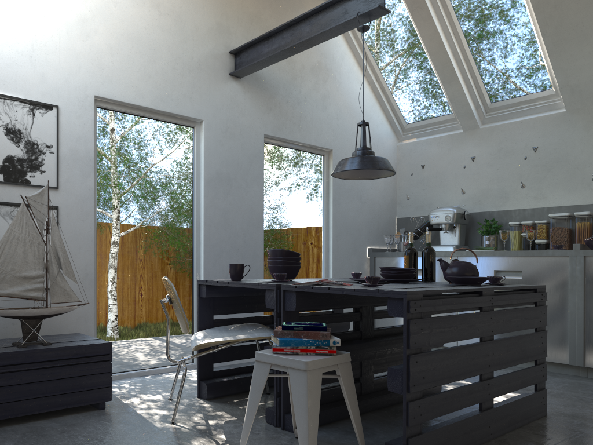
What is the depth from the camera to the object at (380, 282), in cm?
314.6
